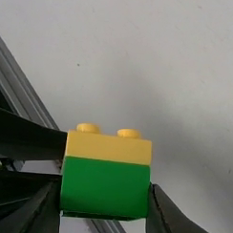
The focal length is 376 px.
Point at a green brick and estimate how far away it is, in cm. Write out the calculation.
Position in the image: (105, 188)
Endpoints: (61, 185), (147, 192)
Size in the image = √((147 - 61)² + (192 - 185)²) = 86 px
True size ≈ 3.1 cm
Distance from the camera = focal length · true size / size in the image = 376 · 3.1 / 86 = 13.6 cm
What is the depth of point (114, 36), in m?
0.343
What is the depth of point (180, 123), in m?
0.305
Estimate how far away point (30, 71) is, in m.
0.455
